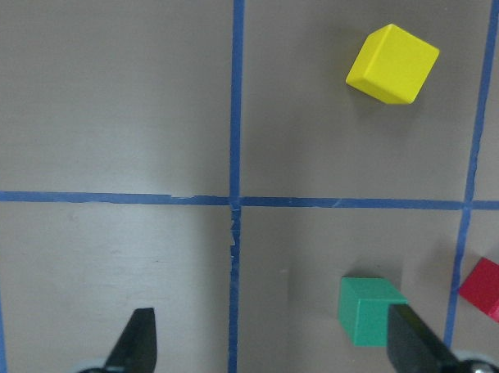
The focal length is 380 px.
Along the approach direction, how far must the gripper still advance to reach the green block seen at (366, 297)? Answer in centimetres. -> 19 cm.
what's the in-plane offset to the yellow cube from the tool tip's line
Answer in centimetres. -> Right by 12 cm and up by 14 cm.
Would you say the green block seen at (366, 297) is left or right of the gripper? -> Right.
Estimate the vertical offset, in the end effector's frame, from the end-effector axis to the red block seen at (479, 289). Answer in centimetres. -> Down by 8 cm.
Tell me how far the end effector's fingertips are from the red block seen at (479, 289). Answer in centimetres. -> 34 cm.
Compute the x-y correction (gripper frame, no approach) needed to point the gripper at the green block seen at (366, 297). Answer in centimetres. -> Right by 11 cm and down by 8 cm.
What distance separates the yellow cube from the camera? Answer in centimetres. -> 32 cm.
